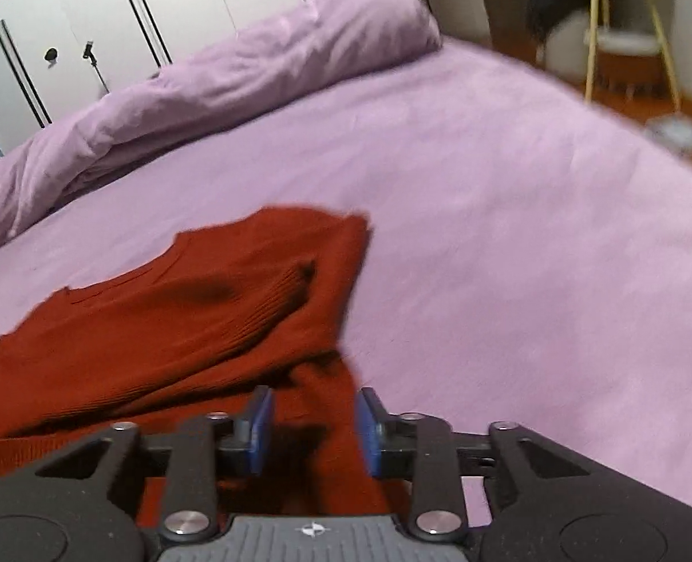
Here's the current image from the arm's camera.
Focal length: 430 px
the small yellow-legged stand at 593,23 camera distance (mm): 1277
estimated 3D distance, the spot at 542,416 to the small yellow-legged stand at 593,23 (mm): 1837
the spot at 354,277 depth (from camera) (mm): 286
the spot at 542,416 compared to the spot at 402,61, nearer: spot at 542,416
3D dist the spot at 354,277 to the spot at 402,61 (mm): 637
